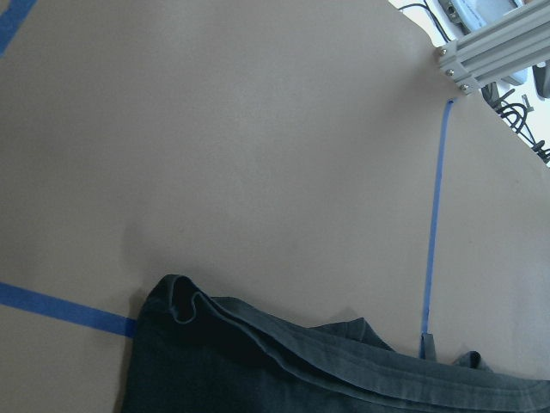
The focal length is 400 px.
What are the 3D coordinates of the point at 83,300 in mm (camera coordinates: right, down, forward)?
(-105, 50, 219)

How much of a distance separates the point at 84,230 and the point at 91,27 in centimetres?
12.7

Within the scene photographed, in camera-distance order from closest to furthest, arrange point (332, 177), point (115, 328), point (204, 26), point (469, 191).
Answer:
point (115, 328), point (204, 26), point (332, 177), point (469, 191)

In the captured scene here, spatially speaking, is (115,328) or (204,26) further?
(204,26)

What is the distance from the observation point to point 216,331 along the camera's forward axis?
0.251 metres

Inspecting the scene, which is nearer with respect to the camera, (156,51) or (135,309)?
(135,309)

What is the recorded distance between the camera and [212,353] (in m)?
0.250

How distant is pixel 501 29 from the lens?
0.423m

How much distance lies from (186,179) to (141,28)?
0.105 metres

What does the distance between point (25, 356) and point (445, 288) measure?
37.7cm

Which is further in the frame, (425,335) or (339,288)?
(425,335)

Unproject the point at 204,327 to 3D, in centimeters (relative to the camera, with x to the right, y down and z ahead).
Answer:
(-4.4, 7.3, 24.8)

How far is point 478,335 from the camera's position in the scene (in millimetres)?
445

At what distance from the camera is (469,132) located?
0.511m

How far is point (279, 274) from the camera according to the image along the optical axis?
29.9 centimetres

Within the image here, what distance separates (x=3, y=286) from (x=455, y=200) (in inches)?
17.24

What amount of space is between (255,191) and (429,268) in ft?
0.716

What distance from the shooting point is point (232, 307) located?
10.24 inches

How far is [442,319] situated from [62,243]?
357mm

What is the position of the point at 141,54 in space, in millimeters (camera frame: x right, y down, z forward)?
(-88, -102, 264)

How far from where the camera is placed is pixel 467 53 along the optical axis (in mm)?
455

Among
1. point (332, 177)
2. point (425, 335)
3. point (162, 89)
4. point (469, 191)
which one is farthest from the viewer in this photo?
point (469, 191)

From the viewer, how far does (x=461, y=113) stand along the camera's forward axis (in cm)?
50.7
